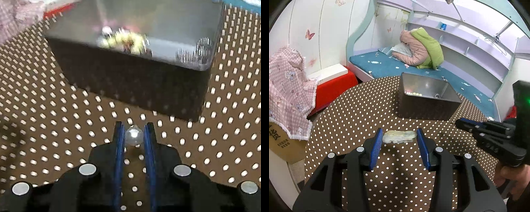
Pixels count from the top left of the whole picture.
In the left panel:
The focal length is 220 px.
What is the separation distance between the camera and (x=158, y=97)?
0.568 feet

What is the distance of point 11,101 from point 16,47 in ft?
0.352

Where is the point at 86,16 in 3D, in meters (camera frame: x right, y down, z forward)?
(-0.048, -0.095, 0.215)

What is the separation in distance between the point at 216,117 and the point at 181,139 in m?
0.038

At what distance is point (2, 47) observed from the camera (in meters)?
0.294

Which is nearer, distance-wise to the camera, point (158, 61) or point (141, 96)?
point (158, 61)

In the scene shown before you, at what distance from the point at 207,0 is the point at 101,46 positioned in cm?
10.9

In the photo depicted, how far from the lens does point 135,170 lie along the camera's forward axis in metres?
0.167

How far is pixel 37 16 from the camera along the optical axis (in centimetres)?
100.2

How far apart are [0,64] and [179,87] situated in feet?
0.845

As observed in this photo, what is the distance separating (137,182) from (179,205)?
0.327 ft

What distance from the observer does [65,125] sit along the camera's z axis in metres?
0.199

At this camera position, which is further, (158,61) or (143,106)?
(143,106)

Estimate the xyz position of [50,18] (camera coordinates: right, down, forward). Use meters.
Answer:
(-0.131, -0.140, 0.315)

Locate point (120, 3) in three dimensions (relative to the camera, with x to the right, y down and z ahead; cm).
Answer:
(-1.1, -11.2, 22.0)

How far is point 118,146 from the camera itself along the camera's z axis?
9.8 cm

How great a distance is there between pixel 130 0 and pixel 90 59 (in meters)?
0.091

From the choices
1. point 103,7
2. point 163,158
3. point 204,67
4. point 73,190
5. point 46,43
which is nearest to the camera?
point 73,190

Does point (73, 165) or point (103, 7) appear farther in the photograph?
point (103, 7)

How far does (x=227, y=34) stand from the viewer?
239 mm

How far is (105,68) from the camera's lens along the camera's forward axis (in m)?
0.172

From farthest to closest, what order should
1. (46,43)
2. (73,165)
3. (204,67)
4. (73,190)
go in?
1. (46,43)
2. (73,165)
3. (204,67)
4. (73,190)

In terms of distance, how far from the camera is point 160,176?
79 mm
